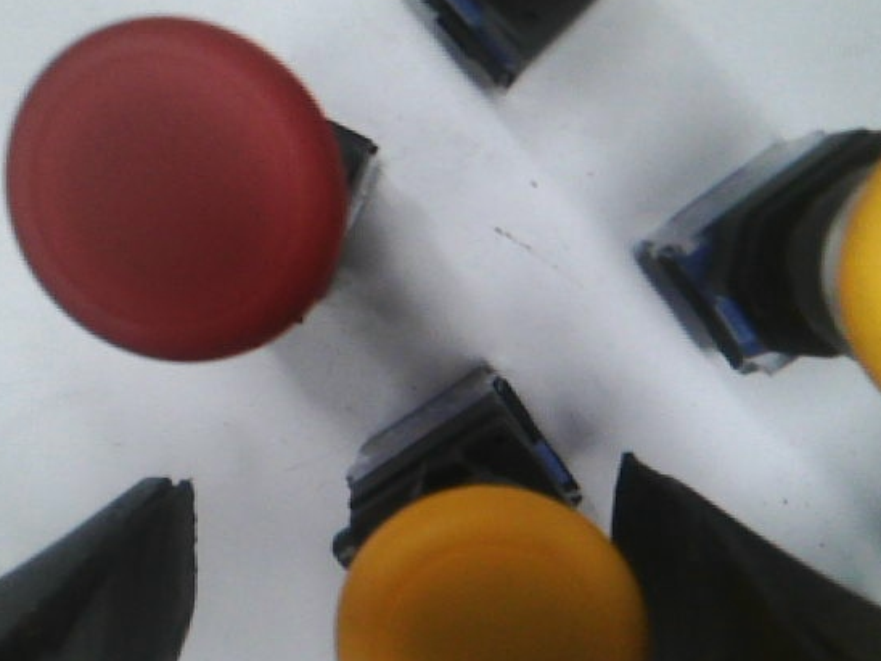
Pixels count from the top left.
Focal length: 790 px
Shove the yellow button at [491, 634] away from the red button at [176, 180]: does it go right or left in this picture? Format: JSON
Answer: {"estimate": "right"}
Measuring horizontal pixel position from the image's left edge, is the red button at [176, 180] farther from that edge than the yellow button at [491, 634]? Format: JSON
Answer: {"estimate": "no"}
